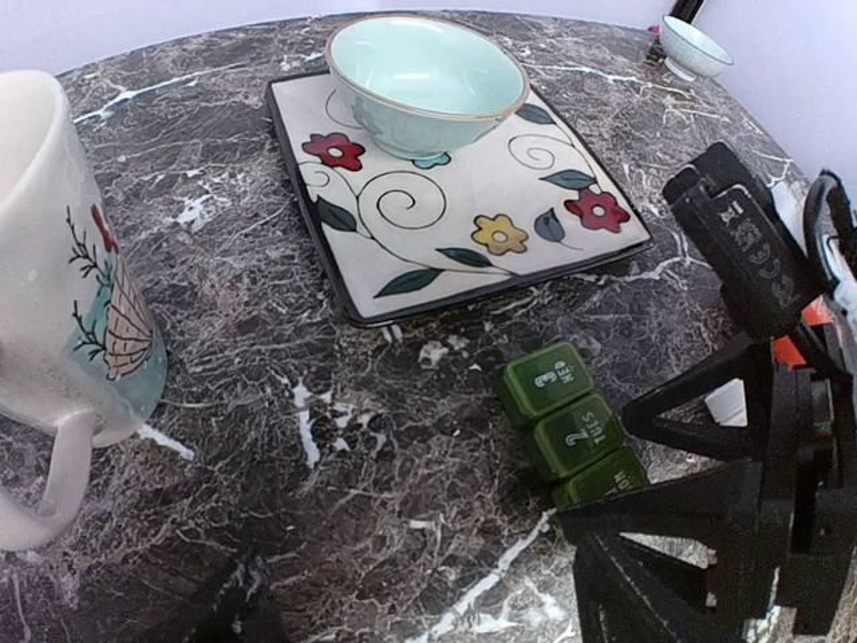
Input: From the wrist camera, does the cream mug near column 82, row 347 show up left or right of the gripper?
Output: left
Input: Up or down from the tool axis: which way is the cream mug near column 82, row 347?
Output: up
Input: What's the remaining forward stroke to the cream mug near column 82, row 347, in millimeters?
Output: 39
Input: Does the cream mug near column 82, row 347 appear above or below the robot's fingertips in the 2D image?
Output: above
